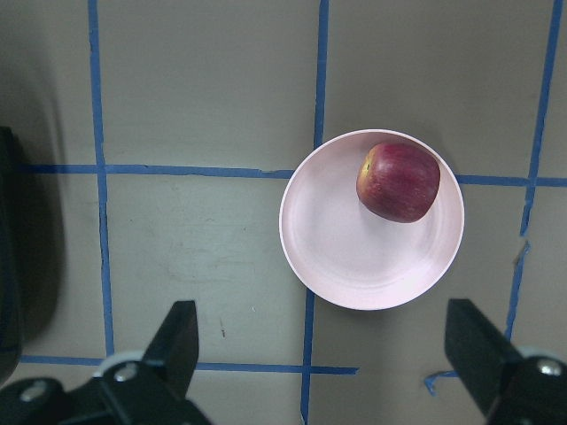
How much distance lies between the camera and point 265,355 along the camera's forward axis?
0.50 m

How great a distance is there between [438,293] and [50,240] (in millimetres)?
453

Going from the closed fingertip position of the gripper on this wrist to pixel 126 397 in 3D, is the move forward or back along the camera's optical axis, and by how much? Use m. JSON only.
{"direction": "back", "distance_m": 0.069}

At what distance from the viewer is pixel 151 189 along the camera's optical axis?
1.521ft

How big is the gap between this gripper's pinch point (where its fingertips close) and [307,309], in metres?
0.34

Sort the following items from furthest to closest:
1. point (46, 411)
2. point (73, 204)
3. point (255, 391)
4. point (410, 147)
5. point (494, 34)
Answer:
1. point (255, 391)
2. point (73, 204)
3. point (494, 34)
4. point (410, 147)
5. point (46, 411)

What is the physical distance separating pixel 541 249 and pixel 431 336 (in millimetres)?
162

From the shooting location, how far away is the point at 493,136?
0.45 meters

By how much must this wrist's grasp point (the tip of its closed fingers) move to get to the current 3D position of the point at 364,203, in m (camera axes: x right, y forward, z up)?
(0.062, 0.252, 0.046)

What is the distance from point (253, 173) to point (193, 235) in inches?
3.93

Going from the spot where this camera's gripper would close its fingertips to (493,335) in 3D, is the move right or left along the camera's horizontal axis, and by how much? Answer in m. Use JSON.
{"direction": "right", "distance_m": 0.046}

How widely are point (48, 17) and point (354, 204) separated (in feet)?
1.24

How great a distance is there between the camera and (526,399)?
8.7 cm

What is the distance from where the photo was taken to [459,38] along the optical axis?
0.43 metres

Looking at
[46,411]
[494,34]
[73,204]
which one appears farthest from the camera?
[73,204]

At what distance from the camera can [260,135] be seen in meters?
0.45

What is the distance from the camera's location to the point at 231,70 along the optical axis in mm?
439

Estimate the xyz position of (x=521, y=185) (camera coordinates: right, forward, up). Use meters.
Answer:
(0.257, 0.460, 0.028)

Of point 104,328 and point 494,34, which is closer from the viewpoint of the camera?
point 494,34

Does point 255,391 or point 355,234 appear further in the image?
point 255,391

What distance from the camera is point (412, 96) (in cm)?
44.3

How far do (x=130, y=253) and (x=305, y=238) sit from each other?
0.663ft

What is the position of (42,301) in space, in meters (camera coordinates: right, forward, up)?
(-0.295, 0.489, -0.107)

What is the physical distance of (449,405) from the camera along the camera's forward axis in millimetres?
514

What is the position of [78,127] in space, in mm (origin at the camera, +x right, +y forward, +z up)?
(-231, 450, 91)

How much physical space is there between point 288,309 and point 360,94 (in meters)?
0.26

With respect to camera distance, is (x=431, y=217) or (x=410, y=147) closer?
(x=410, y=147)
